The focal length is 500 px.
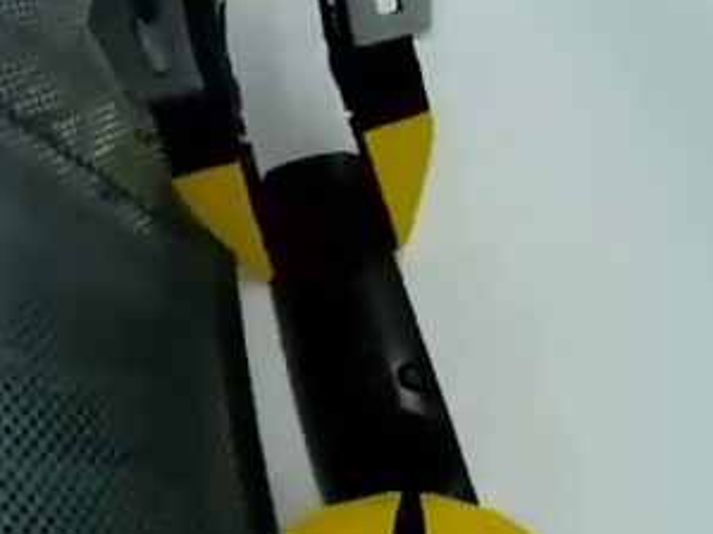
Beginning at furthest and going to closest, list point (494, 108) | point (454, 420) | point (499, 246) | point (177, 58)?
point (494, 108) → point (499, 246) → point (454, 420) → point (177, 58)

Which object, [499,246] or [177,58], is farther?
[499,246]

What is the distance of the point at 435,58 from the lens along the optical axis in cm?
21.5

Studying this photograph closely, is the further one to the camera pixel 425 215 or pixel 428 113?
pixel 425 215

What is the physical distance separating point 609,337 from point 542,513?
6.3 centimetres

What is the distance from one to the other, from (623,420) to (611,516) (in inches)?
1.26

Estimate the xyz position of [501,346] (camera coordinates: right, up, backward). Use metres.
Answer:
(0.047, -0.026, -0.157)

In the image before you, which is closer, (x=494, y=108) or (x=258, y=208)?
(x=258, y=208)

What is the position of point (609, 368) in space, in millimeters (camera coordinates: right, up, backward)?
(83, -34, -150)

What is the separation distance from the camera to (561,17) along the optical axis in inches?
8.83

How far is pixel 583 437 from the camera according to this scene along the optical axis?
0.142 m

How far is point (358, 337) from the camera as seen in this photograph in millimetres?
155

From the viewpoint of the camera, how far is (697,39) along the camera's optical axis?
0.215 m

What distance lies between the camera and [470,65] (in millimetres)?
211

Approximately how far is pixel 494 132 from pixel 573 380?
10.3 cm

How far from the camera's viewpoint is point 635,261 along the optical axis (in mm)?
165

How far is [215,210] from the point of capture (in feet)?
0.501

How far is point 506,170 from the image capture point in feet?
0.609

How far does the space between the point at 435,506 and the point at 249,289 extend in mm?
103

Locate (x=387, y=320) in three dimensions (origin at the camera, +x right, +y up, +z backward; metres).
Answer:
(0.010, -0.017, -0.157)

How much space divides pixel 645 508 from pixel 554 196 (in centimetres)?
11.8

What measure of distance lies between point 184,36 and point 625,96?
0.617 feet

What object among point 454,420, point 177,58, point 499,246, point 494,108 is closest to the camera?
point 177,58
